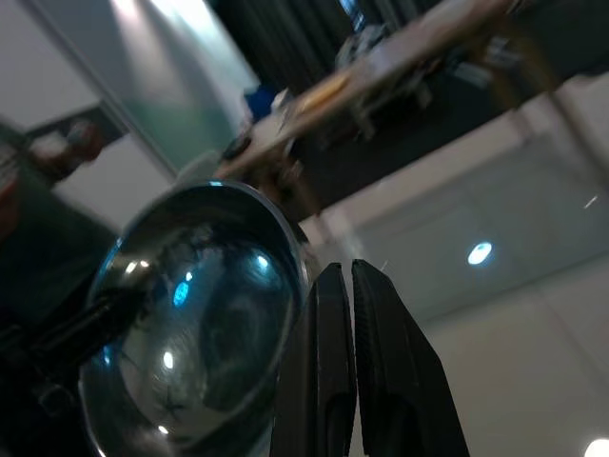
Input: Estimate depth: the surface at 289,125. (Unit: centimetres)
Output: 118.8 cm
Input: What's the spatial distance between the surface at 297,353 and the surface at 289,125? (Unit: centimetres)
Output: 116.5 cm
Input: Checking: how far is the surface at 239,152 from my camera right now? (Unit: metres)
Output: 1.346 m
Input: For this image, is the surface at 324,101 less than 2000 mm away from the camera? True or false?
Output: True
